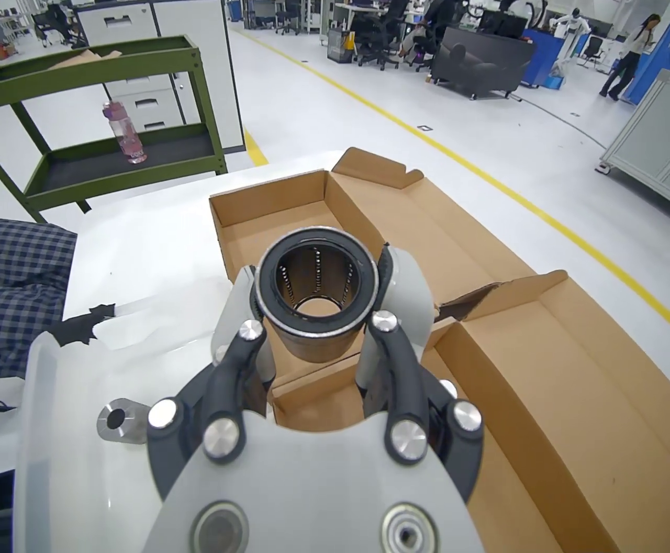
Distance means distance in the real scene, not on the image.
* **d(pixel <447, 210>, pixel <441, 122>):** 242.1cm
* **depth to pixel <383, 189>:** 50.5cm
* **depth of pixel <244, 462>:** 5.4cm
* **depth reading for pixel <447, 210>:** 50.2cm
